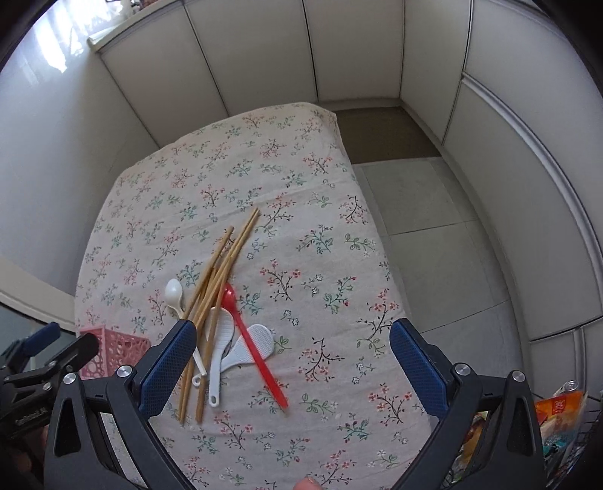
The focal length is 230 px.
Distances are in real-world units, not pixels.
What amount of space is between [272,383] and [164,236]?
1.018ft

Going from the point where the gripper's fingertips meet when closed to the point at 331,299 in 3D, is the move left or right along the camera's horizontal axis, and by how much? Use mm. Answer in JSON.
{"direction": "right", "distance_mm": 44}

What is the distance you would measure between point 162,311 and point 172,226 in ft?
0.519

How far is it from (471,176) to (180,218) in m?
0.830

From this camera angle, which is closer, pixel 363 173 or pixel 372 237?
pixel 372 237

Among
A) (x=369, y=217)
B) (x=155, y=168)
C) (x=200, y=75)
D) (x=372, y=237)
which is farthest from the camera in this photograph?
(x=200, y=75)

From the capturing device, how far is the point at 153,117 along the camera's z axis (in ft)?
2.512

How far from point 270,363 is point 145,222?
0.368 m

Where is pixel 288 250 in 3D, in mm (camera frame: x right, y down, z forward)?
(-8, -5, 316)

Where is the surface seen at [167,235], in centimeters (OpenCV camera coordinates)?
(-23.0, -3.6, 37.4)

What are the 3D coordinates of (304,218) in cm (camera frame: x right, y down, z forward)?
(1.5, -5.3, 33.6)

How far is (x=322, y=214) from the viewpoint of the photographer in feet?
1.099

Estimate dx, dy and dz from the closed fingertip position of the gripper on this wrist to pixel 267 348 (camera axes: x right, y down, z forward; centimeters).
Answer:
(-3.4, 7.7, 13.4)

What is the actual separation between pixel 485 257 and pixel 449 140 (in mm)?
426

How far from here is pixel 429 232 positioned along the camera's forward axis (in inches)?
24.71

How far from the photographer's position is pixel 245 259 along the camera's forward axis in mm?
323

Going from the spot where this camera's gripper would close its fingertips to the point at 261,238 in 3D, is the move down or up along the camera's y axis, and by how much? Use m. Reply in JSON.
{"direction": "up", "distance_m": 0.060}

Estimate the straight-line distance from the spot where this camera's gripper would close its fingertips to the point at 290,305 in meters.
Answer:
0.160

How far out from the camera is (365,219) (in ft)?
1.056

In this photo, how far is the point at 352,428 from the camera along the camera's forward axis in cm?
21.1

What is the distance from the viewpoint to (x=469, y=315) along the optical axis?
0.504 m

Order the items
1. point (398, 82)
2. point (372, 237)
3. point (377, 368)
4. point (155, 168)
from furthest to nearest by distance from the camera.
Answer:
point (398, 82) → point (155, 168) → point (372, 237) → point (377, 368)

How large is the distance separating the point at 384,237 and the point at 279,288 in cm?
46.0

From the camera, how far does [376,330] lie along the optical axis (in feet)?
0.838

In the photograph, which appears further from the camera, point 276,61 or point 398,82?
point 398,82

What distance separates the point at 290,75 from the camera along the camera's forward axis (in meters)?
0.727
